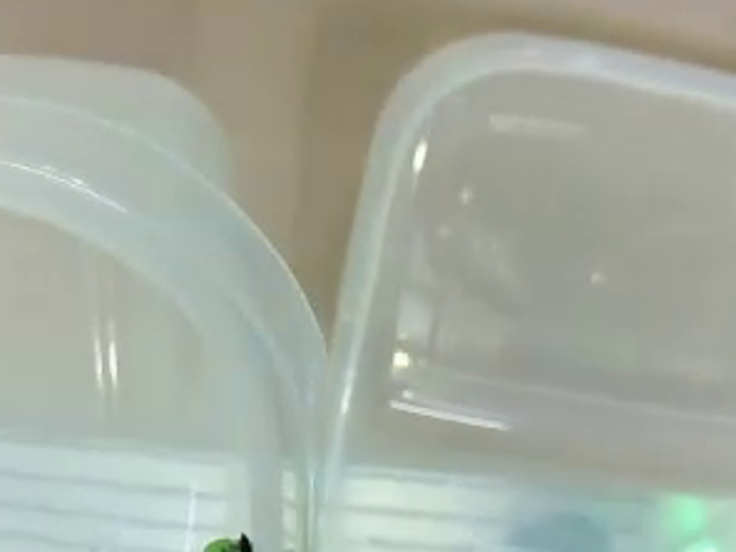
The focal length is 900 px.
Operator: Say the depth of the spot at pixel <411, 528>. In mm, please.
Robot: 417 mm, roughly.
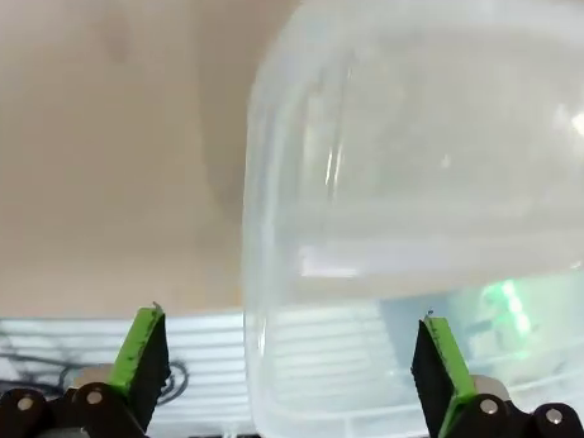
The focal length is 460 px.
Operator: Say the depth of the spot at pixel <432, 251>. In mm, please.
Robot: 276 mm, roughly.
